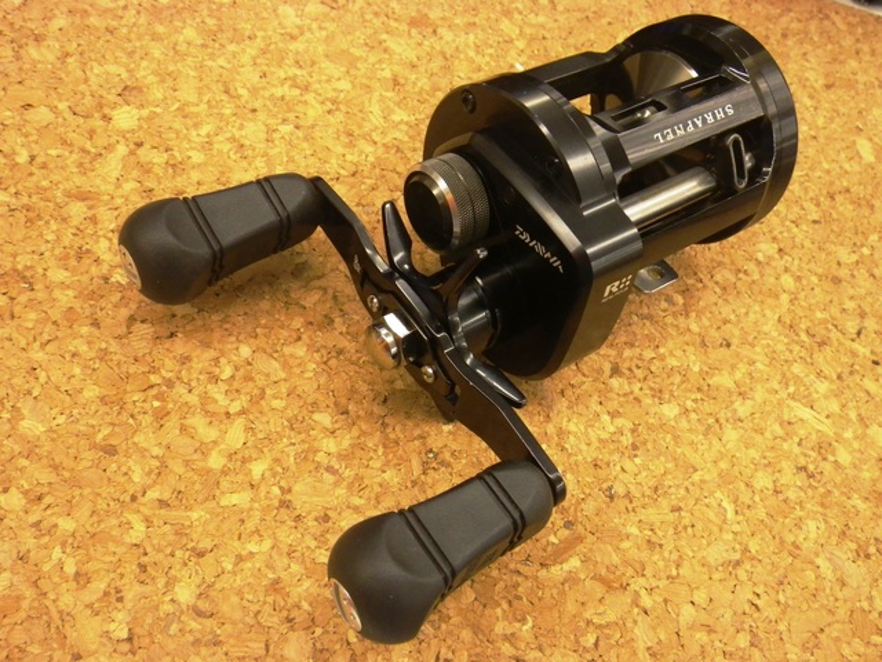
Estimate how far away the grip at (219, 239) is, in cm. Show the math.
Edge pixels: (130, 272), (310, 181)
Real size ≈ 4.6 cm
Size in pixels = √((310 − 130)² + (272 − 181)²) = 202 px
Focal length ≈ 870 px
Distance from the camera = focal length × real size / size in pixels = 870 × 4.6 / 202 = 19.8 cm
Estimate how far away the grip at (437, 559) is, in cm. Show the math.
Edge pixels: (345, 617), (529, 462)
Real size ≈ 4.5 cm
Size in pixels = √((529 − 345)² + (617 − 462)²) = 241 px
Distance from the camera = focal length × real size / size in pixels = 870 × 4.5 / 241 = 16.2 cm
